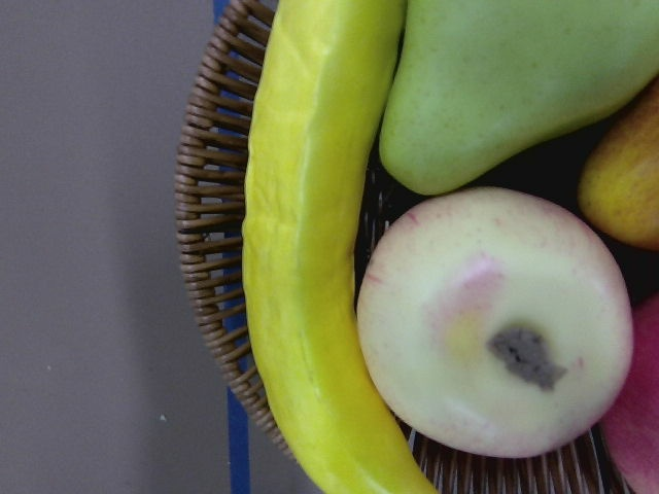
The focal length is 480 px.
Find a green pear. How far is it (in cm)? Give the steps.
Pixel: (499, 77)
Edge pixels: (389, 97), (632, 97)
Size in pixels = 632 - 389 = 243 px
True size ≈ 6.1 cm
Depth = focal length × true size / size in pixels = 480 × 6.1 / 243 = 12.0 cm
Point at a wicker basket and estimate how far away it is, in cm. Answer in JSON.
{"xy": [211, 156], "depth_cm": 16.7}
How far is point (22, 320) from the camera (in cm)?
24.0
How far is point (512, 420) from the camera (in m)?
0.125
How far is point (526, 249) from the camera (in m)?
0.124
